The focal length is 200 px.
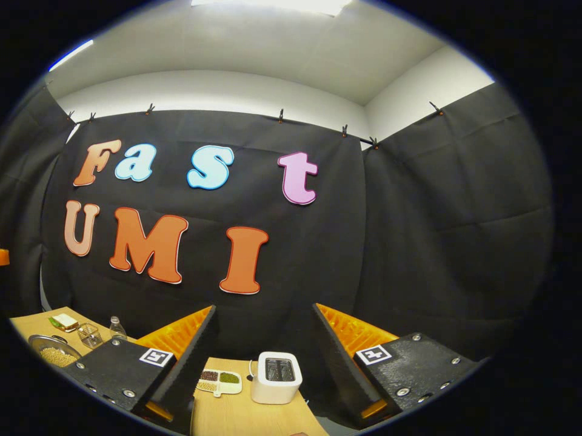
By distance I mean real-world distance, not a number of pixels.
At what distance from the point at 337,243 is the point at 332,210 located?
161mm

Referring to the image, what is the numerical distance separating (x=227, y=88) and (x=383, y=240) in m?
2.203

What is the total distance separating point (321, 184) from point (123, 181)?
881 mm

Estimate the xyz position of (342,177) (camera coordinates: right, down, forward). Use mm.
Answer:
(248, -217, 877)

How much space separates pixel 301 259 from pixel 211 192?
1.494 ft

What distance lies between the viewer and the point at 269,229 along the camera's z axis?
724 mm

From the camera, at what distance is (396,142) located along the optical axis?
0.772 meters

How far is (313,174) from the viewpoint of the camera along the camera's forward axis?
0.833m

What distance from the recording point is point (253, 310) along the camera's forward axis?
68.8 cm

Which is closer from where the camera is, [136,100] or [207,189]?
[207,189]

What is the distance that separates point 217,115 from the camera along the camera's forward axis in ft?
2.527

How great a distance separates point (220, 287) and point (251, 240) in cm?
24.0

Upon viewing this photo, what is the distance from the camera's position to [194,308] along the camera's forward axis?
62.8 centimetres

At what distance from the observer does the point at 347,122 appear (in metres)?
2.022

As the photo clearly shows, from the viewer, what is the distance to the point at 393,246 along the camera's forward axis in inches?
28.57

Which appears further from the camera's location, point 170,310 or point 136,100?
point 136,100

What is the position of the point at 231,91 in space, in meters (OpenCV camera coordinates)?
(-0.582, -1.579, 1.623)

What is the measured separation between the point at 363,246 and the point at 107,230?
115.3cm

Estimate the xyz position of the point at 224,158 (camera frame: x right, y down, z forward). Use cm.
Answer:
(-26.7, -27.8, 72.7)

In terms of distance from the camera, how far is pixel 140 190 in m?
0.609
